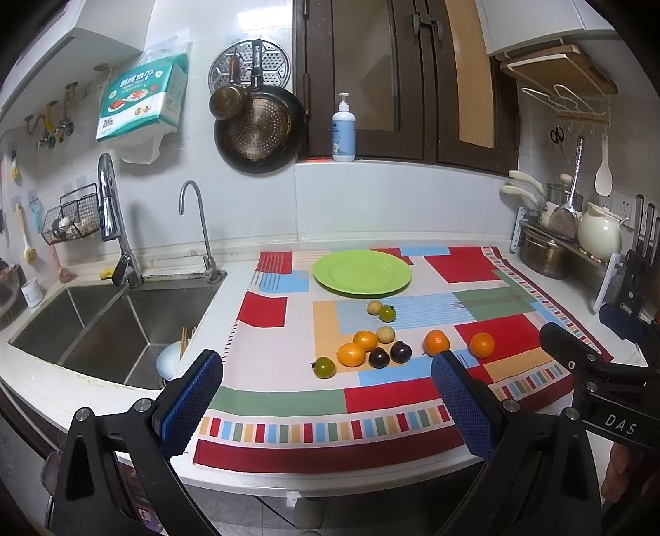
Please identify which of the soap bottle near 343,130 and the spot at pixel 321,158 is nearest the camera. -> soap bottle near 343,130
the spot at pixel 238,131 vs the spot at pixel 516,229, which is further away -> spot at pixel 516,229
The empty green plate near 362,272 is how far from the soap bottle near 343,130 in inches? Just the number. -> 14.0
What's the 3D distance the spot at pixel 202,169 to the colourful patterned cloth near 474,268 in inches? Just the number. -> 30.0
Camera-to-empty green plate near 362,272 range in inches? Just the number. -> 22.6
